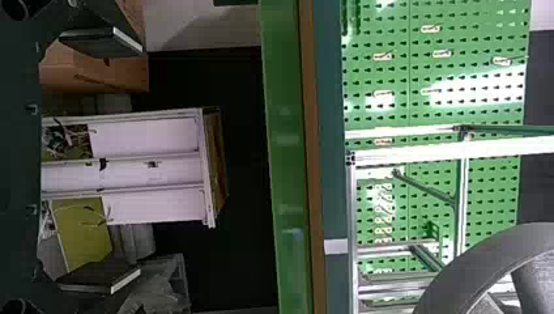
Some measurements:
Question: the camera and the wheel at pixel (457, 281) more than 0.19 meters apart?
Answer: yes

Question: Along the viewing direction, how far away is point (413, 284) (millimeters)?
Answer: Point (413, 284) has a depth from the camera of 401 millimeters.

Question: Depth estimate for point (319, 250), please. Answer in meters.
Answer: Point (319, 250) has a depth from the camera of 0.449 meters.

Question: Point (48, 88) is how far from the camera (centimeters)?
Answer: Looking through the camera, point (48, 88) is about 86.4 centimeters away.

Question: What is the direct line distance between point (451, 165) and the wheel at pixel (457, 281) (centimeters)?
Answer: As the crow flies, point (451, 165) to the wheel at pixel (457, 281) is 113.3 centimeters.

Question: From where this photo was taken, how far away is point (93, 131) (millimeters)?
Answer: Point (93, 131) appears at a camera distance of 813 millimeters.

